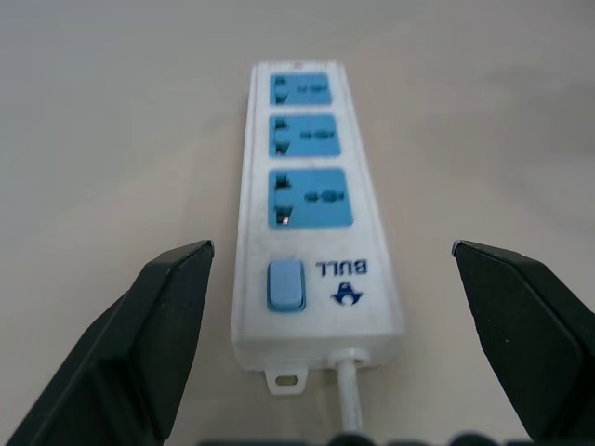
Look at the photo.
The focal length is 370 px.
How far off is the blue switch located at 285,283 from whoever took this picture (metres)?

0.117m

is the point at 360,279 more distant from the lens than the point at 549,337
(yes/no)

Yes

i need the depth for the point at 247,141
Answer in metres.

0.169m

